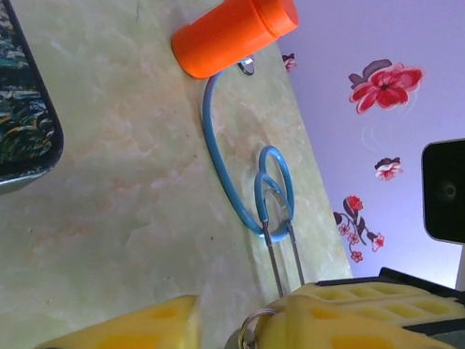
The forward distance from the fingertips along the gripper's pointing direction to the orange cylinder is 25.7 cm.
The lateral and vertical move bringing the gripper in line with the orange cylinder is 1.2 cm right and 4.1 cm up.
